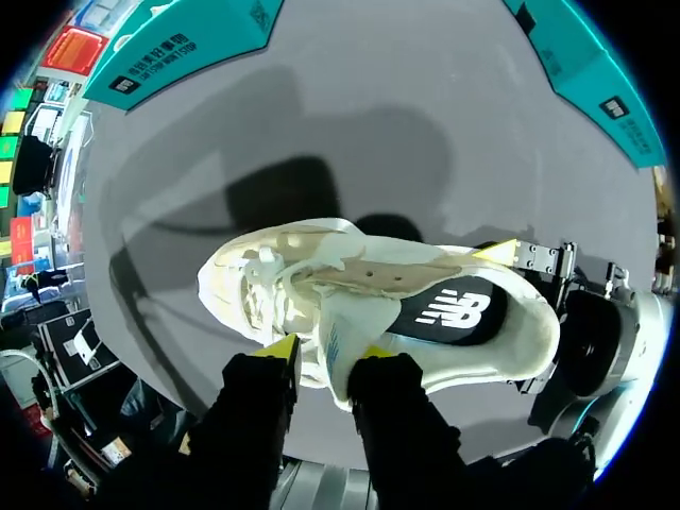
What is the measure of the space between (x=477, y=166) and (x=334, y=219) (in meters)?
0.150

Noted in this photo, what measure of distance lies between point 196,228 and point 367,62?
27.6 centimetres

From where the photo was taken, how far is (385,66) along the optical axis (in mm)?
172

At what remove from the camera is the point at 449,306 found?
0.150 metres

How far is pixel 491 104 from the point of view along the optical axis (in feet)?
0.507

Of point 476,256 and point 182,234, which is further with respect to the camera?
point 182,234

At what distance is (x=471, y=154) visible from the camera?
171 millimetres

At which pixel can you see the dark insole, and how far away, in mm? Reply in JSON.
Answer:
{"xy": [452, 312], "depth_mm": 150}

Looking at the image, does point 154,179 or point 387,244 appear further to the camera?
point 154,179

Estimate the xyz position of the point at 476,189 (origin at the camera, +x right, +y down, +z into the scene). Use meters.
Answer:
(0.136, -0.061, 0.175)

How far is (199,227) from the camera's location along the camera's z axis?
0.772ft

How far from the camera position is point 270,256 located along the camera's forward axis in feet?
0.457

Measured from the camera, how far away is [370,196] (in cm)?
19.6

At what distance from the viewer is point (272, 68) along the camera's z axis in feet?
0.635

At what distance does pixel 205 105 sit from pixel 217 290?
0.798 ft

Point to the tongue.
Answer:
(338, 320)

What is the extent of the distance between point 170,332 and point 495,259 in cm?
41.8

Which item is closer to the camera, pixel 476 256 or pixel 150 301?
pixel 476 256

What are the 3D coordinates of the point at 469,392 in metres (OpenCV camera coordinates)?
(0.168, 0.169, 0.199)
